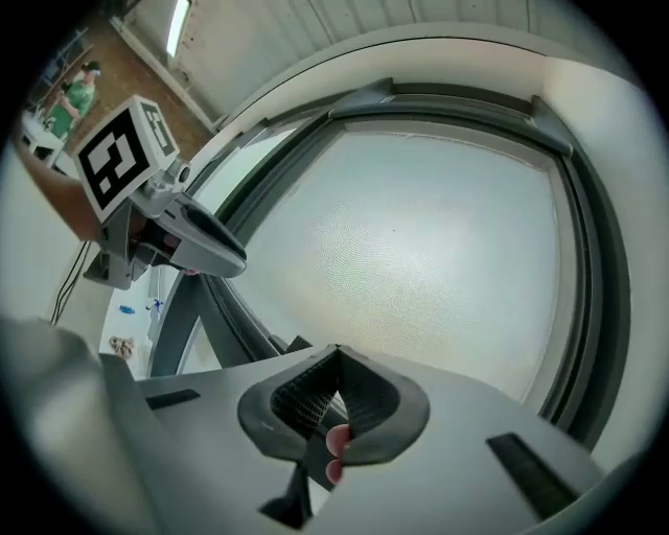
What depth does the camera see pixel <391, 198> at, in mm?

Looking through the camera, pixel <391, 198> is about 346 millimetres away.

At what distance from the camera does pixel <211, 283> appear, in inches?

Along the camera's viewing axis, pixel <211, 283> is 14.6 inches out.

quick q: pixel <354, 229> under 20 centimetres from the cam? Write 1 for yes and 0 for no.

0

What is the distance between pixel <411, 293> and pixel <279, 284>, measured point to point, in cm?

The estimated distance from pixel <279, 284> to pixel <411, 293> is 28.6 centimetres.

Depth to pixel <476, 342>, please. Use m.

Pixel <476, 342> lies at roughly 0.185 metres from the camera.

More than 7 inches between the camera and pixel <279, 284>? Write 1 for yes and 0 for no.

1

